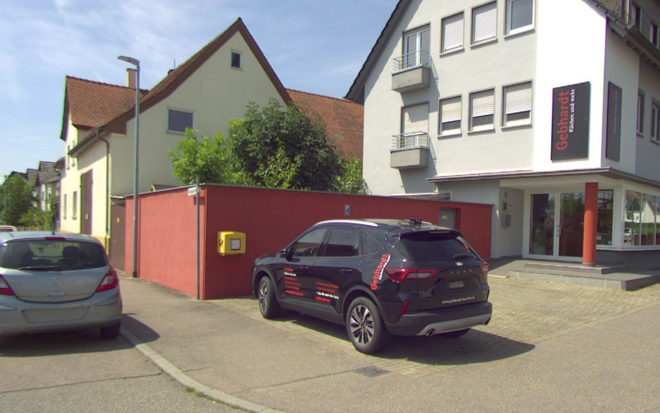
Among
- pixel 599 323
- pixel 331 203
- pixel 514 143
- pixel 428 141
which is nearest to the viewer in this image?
pixel 599 323

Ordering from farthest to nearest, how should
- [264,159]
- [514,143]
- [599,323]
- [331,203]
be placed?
[514,143] → [264,159] → [331,203] → [599,323]

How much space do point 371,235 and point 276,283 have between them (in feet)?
7.78

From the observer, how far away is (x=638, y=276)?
12.2 metres

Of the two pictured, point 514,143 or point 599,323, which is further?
point 514,143

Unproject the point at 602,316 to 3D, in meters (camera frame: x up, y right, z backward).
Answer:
(-1.92, 4.98, -8.80)

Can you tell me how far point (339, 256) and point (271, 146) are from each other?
8.11 meters

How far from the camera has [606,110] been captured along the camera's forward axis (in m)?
13.4

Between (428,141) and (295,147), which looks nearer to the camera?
(295,147)

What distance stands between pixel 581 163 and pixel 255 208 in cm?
914

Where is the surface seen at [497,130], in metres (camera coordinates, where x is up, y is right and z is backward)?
(2.35, 5.39, -15.89)

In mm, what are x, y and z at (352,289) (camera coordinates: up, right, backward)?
(-1036, 293, -6398)

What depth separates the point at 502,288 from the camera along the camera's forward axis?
11.9m

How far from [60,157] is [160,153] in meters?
14.8

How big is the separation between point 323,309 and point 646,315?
606 centimetres

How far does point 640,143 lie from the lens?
1577cm

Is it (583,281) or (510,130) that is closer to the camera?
(583,281)

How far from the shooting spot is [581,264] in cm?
1375

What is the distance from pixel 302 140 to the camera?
49.5 ft

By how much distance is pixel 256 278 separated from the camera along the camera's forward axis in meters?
8.82

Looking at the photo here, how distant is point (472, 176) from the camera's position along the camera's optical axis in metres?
15.9

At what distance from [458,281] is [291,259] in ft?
9.19

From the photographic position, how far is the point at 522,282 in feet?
41.9
